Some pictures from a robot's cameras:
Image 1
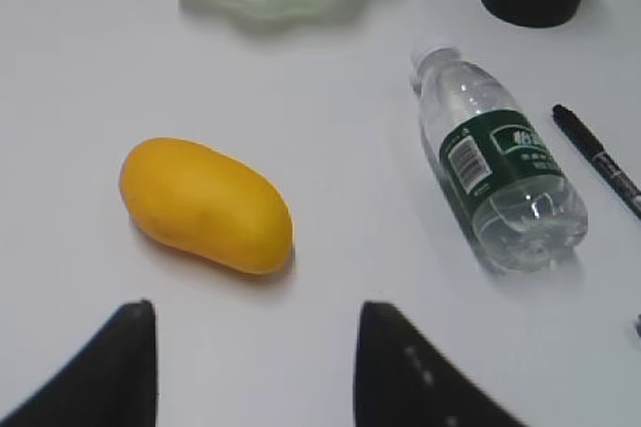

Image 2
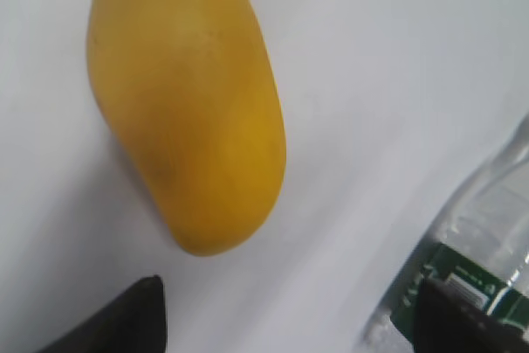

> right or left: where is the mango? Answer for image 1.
Left
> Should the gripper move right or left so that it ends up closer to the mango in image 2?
Left
